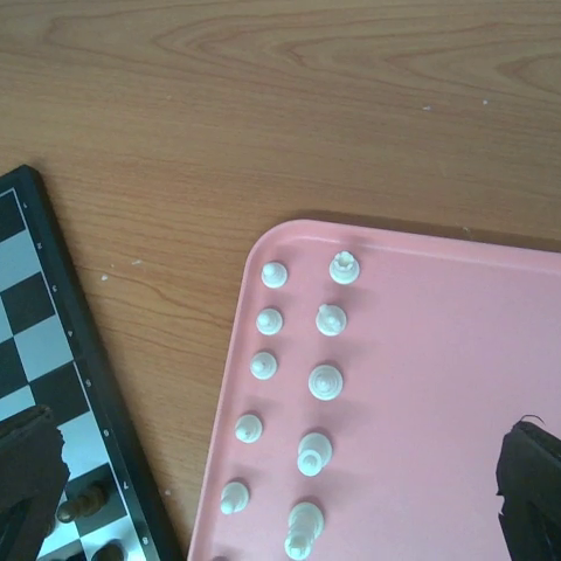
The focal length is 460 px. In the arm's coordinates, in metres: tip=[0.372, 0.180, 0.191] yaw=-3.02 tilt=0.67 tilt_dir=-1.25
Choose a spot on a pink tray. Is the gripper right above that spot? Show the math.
Pink tray: at (469, 336)
Spot straight below the gripper: (330, 399)
Offset right in the image ≈ 0.079 m
Offset up in the image ≈ 0.037 m
Image right, in the arm's axes = (cos(yaw), sin(yaw)) = (cos(-3.02), sin(-3.02)) = (-0.993, -0.121)
Image up, in the arm's axes = (-sin(yaw), cos(yaw)) = (0.121, -0.993)
Move = offset right * image right + offset up * image up = 0.079 * (-0.993, -0.121) + 0.037 * (0.121, -0.993) = (-0.074, -0.046) m
New position = tip + move = (0.372, 0.180) + (-0.074, -0.046) = (0.298, 0.134) m
Length of the move = sqrt((-0.074)^2 + (-0.046)^2) = 0.087 m
Lined up (within 0.02 m)? 0.087 >= 0.02, so no
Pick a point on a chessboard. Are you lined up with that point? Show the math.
Chessboard: at (1, 338)
Spot straight below the gripper: (330, 399)
Offset right in the image ≈ -0.206 m
Offset up in the image ≈ 0.033 m
Image right, in the arm's axes = (cos(yaw), sin(yaw)) = (cos(-3.02), sin(-3.02)) = (-0.993, -0.121)
Image up, in the arm's axes = (-sin(yaw), cos(yaw)) = (0.121, -0.993)
Move = offset right * image right + offset up * image up = -0.206 * (-0.993, -0.121) + 0.033 * (0.121, -0.993) = (0.209, -0.008) m
New position = tip + move = (0.372, 0.180) + (0.209, -0.008) = (0.581, 0.172) m
Length of the move = sqrt(0.209^2 + (-0.008)^2) = 0.209 m
Lined up (within 0.02 m)? 0.209 >= 0.02, so no
